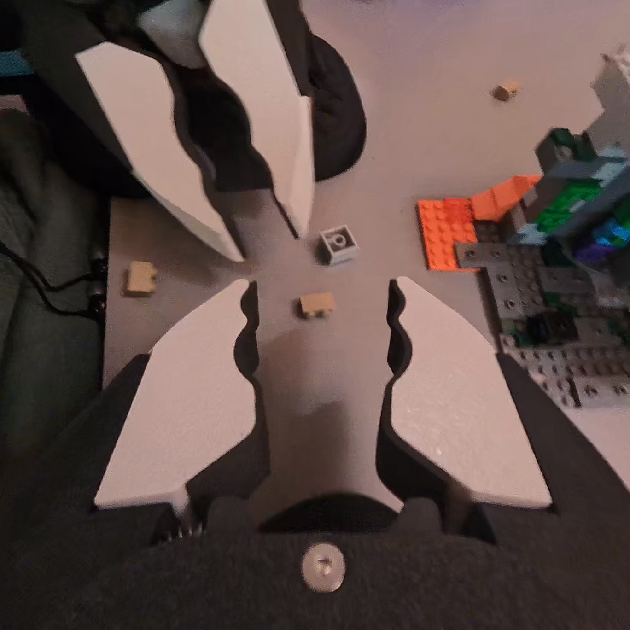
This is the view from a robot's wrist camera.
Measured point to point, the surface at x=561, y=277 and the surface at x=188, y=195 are 20.5 centimeters apart.
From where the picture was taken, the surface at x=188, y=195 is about 15.0 centimeters away.
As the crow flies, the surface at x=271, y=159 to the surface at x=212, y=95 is 11.1 centimeters.
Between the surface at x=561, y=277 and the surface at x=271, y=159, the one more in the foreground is the surface at x=271, y=159.
